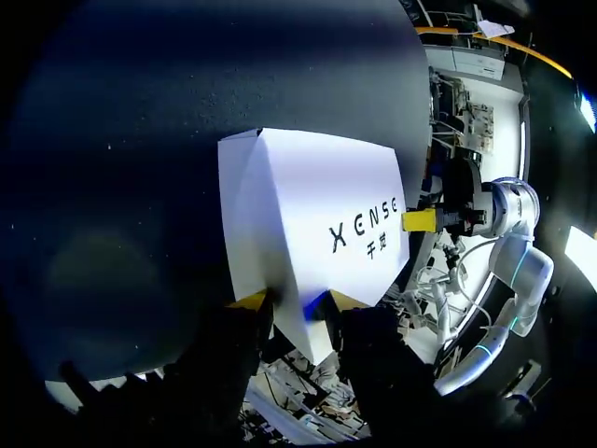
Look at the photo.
Operator: Can you tell if the box seen at [308, 205] is more than 2 in away from the camera?
Robot: Yes
Operator: Which is the more distant of the surface at [366, 88] and the surface at [148, 138]? Answer in a sentence.
Robot: Of the surface at [366, 88] and the surface at [148, 138], the one with the larger depth is the surface at [366, 88].
Operator: Which one's further back, the surface at [434, 90] or the tabletop seen at [140, 140]? Answer in a sentence.
Robot: Comparing the surface at [434, 90] with the tabletop seen at [140, 140], the object at greater depth is the surface at [434, 90].
Operator: Depth comparison between the surface at [336, 264] and the surface at [312, 91]: which is farther? Answer in a sentence.
Robot: Between the surface at [336, 264] and the surface at [312, 91], the object deeper in the scene is the surface at [312, 91].
Operator: Would you say the surface at [172, 185] sits under 2 in away from the camera?
Robot: No
